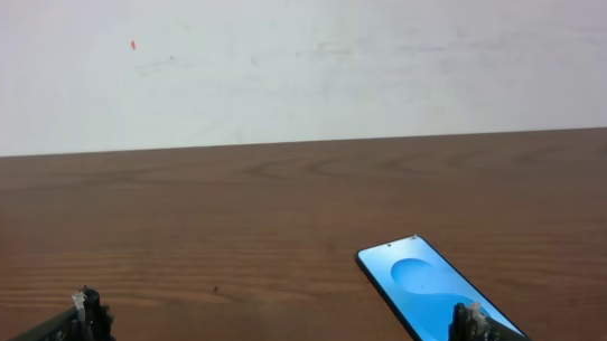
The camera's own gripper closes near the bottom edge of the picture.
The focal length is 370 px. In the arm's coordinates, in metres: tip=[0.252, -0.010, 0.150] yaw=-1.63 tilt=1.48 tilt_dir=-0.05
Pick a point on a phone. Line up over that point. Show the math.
Phone: pixel (420, 285)
Going straight down, the gripper lands: below the image
Error right in the image ≈ 0.113 m
Error up in the image ≈ 0.169 m
Image right, in the arm's axes = (cos(yaw), sin(yaw)) = (cos(-1.63), sin(-1.63)) = (-0.059, -0.998)
Image up, in the arm's axes = (-sin(yaw), cos(yaw)) = (0.998, -0.059)
Move = error right × image right + error up × image up = 0.113 × (-0.059, -0.998) + 0.169 × (0.998, -0.059) = (0.162, -0.123) m
Goal = tip + move = (0.252, -0.010) + (0.162, -0.123) = (0.414, -0.133) m
Distance to move = √(0.162² + (-0.123)²) = 0.203 m
Lined up already (within 0.02 m)? 0.203 ≥ 0.02, so no
